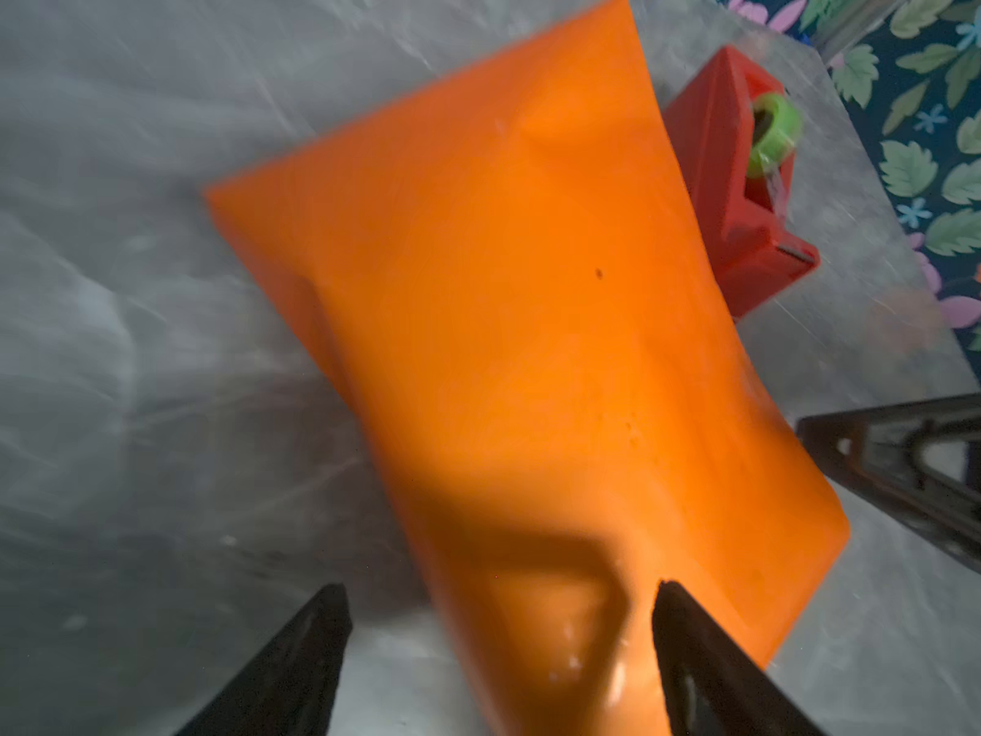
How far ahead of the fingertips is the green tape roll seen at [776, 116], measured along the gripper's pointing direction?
22 cm.
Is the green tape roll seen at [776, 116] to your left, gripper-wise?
No.
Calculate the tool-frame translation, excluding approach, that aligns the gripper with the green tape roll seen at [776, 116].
Right: 16 cm and up: 10 cm.
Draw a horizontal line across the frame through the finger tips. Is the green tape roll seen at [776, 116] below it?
No.
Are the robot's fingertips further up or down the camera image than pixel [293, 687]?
Up.
